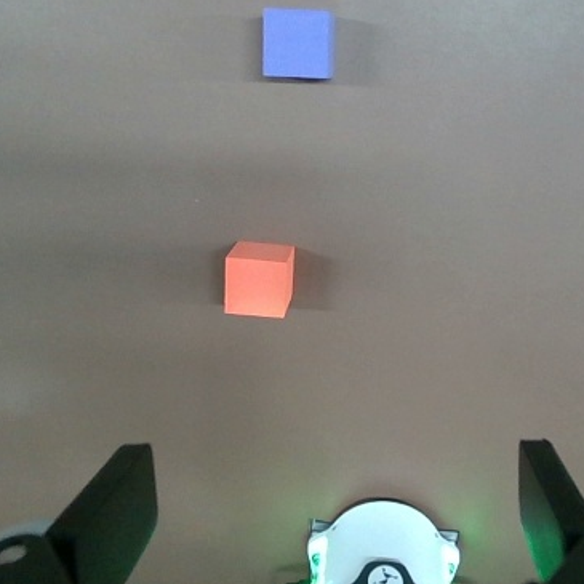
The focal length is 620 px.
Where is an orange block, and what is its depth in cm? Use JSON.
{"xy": [258, 268], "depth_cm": 62.5}
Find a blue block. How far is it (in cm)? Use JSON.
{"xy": [298, 32], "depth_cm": 55.8}
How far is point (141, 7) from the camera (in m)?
0.620
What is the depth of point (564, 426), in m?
0.726
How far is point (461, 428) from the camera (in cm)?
73.1
